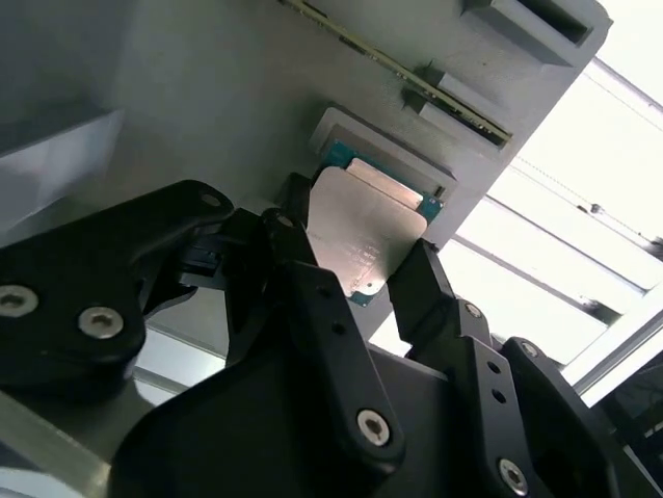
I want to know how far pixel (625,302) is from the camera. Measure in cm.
Roughly 20.5 cm.
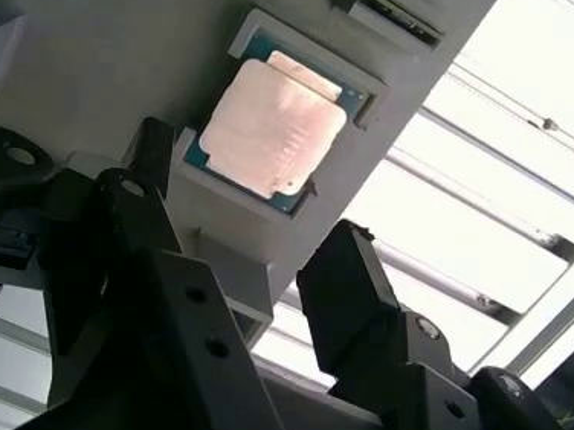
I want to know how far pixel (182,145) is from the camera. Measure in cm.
Roughly 22.0 cm.
